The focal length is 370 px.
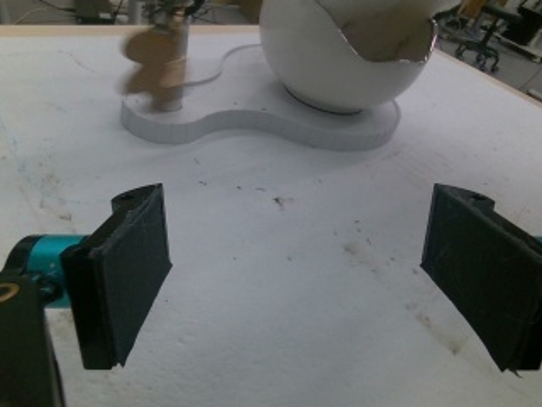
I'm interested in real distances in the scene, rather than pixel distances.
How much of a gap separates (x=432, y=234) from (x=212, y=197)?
13.3cm

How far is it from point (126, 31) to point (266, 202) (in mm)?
262

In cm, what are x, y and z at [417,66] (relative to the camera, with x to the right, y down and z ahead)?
(10.6, -9.9, 26.8)

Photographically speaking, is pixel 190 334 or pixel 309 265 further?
pixel 309 265

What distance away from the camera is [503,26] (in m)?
3.371

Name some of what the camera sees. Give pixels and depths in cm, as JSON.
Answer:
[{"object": "white bowl", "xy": [329, 58], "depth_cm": 24.8}]

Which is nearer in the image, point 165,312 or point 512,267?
point 512,267

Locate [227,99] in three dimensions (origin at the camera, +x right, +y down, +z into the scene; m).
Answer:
(-0.033, -0.079, 0.279)

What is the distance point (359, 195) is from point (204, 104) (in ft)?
0.421

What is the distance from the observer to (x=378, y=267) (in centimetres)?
20.6

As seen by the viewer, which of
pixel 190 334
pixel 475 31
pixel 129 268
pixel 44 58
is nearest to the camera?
pixel 129 268

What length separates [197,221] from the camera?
197mm

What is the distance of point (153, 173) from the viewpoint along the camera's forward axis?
0.217 m

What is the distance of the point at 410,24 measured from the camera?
11.43 inches

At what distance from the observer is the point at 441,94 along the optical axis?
1.501ft

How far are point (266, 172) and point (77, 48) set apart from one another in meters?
0.206

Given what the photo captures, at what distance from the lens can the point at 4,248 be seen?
0.516ft

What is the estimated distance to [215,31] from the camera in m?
0.416
